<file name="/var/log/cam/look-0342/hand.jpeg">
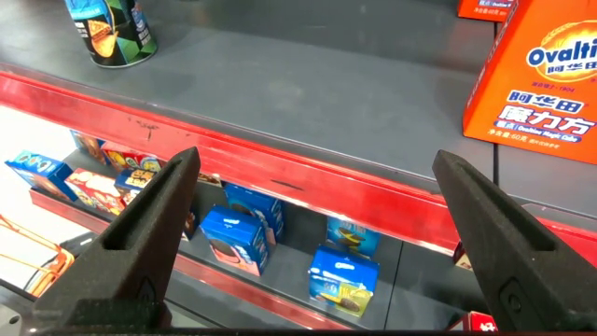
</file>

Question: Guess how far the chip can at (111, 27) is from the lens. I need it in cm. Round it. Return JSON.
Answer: {"estimate_cm": 27}

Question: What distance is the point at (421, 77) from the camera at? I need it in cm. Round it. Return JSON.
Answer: {"estimate_cm": 26}

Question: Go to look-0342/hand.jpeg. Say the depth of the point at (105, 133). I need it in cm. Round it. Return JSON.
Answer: {"estimate_cm": 29}

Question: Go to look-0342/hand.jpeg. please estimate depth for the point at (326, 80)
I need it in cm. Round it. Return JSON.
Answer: {"estimate_cm": 26}

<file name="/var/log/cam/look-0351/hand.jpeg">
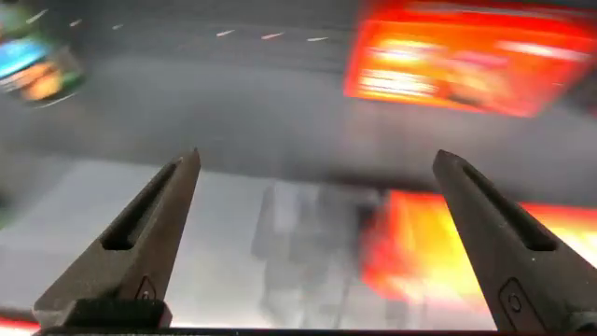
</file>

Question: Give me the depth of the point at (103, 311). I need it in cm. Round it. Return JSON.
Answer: {"estimate_cm": 6}

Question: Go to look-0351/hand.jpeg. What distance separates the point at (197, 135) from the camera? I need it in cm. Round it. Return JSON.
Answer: {"estimate_cm": 33}

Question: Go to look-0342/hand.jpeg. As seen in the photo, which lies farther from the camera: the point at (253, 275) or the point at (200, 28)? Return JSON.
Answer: {"estimate": "point at (253, 275)"}

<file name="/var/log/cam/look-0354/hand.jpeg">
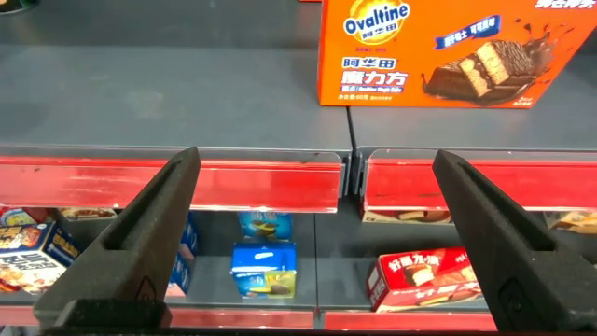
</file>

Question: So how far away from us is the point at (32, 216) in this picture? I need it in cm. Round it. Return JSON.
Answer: {"estimate_cm": 55}

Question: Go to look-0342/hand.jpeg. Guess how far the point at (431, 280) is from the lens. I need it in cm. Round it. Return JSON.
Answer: {"estimate_cm": 53}

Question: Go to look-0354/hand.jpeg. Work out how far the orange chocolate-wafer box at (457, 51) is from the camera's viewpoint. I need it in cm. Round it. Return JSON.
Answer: {"estimate_cm": 20}

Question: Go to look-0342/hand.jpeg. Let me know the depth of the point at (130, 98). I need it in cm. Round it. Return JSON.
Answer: {"estimate_cm": 27}

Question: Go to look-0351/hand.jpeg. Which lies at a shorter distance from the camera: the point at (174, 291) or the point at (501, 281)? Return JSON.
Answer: {"estimate": "point at (501, 281)"}

